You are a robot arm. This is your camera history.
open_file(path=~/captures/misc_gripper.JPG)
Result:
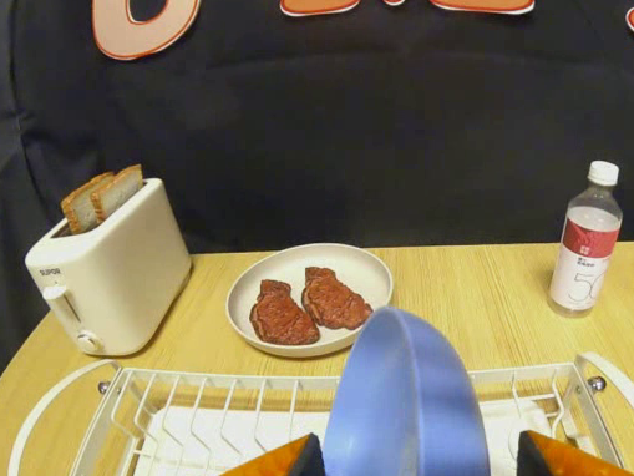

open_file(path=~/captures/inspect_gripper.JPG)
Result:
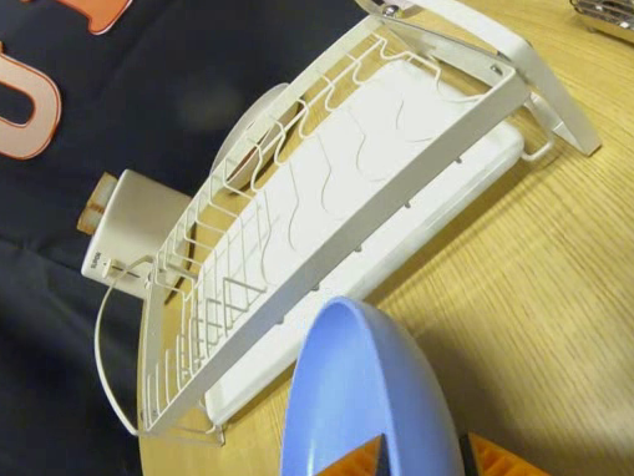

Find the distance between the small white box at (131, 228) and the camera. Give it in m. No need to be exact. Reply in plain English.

I'd say 0.55 m.

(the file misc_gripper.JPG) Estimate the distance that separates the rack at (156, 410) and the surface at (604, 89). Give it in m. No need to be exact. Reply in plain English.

Best guess: 0.74 m.

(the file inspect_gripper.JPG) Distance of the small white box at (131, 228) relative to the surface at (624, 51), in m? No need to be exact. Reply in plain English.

Approximately 0.61 m.

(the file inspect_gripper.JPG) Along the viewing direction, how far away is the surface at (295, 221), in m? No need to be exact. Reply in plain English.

Depth: 0.40 m.

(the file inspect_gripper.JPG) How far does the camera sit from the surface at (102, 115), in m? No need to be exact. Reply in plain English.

The depth is 0.74 m.

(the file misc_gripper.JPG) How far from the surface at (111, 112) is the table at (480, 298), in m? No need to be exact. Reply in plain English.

I get 0.73 m.

